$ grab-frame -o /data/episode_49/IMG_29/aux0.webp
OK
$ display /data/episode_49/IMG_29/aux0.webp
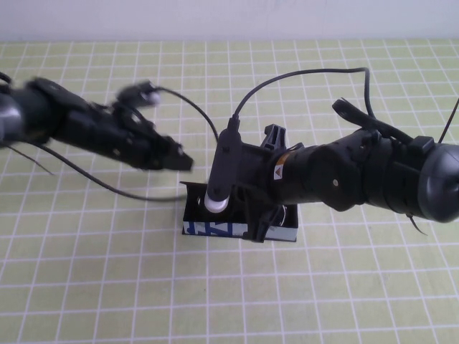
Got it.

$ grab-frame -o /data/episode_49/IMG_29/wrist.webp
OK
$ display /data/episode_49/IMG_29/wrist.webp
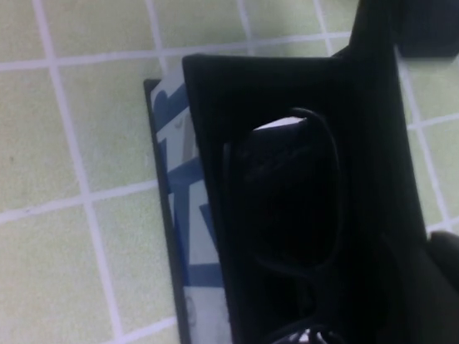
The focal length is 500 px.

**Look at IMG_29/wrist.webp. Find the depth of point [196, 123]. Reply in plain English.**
The z-distance from the camera to point [196, 123] is 15.8 cm.

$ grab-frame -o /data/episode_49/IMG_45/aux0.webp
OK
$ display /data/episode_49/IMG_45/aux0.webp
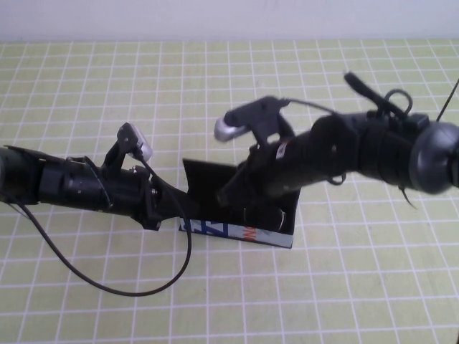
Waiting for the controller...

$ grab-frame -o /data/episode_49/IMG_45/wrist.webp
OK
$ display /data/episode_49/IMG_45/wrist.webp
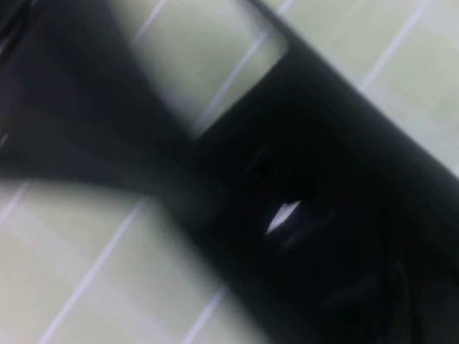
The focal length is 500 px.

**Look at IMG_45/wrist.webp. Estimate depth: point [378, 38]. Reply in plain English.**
Point [378, 38] lies at roughly 20.5 cm from the camera.

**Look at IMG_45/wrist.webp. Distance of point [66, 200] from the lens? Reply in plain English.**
The range from the camera to point [66, 200] is 21.4 cm.

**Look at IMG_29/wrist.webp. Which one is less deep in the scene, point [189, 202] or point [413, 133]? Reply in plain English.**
Of point [189, 202] and point [413, 133], the lower depth value goes to point [189, 202].

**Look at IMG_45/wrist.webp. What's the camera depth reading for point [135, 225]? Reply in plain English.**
Point [135, 225] appears at a camera distance of 20.7 cm.

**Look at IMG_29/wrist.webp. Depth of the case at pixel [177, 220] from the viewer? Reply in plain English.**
The camera is separated from the case at pixel [177, 220] by 17.9 cm.

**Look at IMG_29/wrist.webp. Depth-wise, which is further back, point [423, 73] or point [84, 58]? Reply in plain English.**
Looking at point [423, 73] and point [84, 58], the one further back is point [423, 73].

